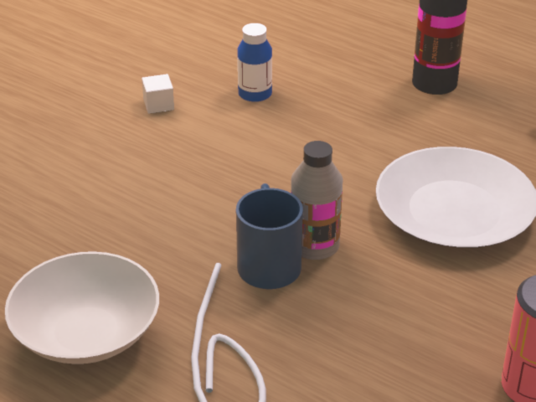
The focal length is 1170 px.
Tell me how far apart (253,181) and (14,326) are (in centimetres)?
36.0

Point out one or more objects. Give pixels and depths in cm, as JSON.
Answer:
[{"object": "bottle", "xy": [319, 200], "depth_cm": 122.0}, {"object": "plate", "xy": [456, 197], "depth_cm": 135.0}]

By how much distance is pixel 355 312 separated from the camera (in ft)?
3.959

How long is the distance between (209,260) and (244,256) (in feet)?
0.202

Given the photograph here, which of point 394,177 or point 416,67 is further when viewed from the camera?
point 416,67

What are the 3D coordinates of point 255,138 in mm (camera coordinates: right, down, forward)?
(-15, -77, 1447)

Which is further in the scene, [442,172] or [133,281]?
[442,172]

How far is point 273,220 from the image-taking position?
126.1 centimetres

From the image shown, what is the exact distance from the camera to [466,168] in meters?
1.379

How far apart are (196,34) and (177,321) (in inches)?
22.47

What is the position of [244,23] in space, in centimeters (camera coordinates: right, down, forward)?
(-3.3, -25.4, 166.8)

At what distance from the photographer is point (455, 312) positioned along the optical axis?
120.7 cm

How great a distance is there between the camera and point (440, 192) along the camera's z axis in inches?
53.42

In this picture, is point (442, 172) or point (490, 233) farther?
point (442, 172)

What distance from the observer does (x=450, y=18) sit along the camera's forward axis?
1.453 m

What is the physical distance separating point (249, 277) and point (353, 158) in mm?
256

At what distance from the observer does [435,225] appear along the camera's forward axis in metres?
1.310

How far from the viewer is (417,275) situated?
1251 millimetres
